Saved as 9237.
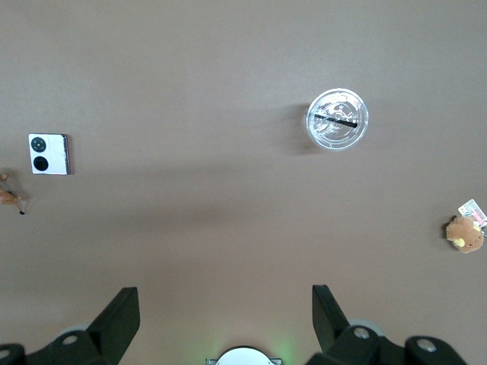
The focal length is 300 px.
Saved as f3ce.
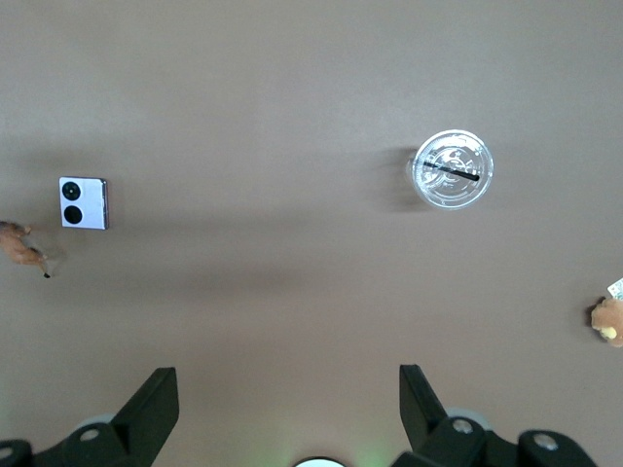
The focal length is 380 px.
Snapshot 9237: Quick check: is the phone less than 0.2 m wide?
Yes.

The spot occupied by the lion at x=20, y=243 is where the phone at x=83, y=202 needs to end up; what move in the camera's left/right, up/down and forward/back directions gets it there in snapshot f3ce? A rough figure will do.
0.12 m left, 0.07 m down and 0.02 m forward.

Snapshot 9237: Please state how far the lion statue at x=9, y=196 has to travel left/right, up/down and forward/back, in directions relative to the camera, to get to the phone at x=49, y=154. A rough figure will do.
0.10 m right, 0.09 m up and 0.02 m back.

